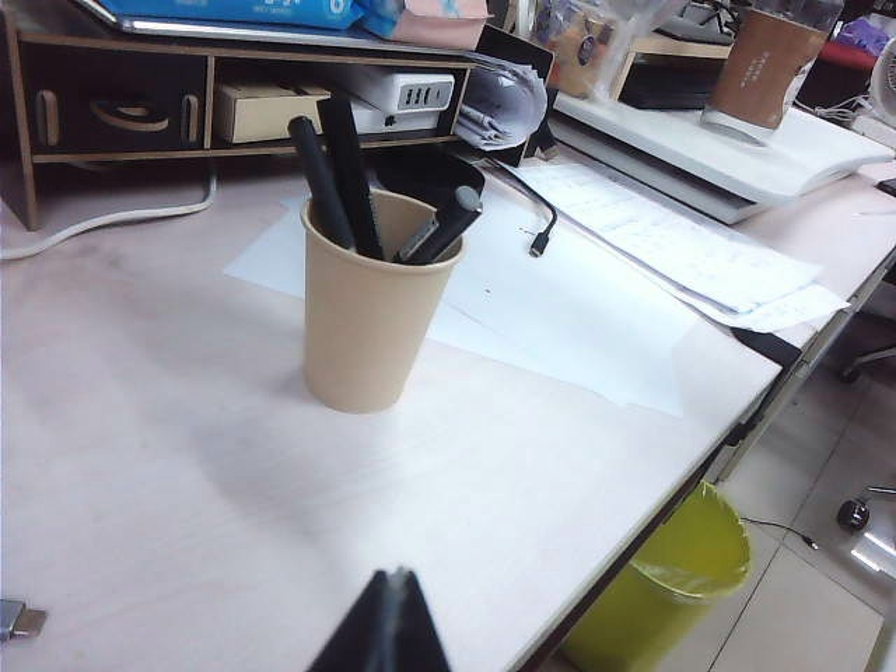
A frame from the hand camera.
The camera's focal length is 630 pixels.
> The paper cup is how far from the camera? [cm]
27.3
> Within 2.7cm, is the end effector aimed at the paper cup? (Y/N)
N
